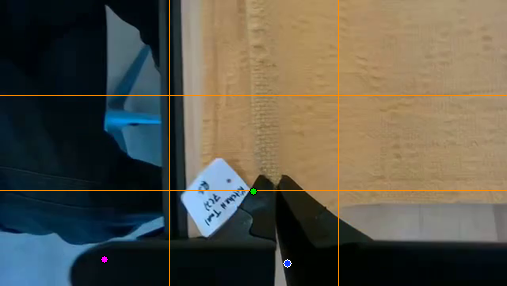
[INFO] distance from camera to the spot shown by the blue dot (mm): 85
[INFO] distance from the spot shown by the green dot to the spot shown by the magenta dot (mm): 55
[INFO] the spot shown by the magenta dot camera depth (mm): 34
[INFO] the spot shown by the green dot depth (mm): 85
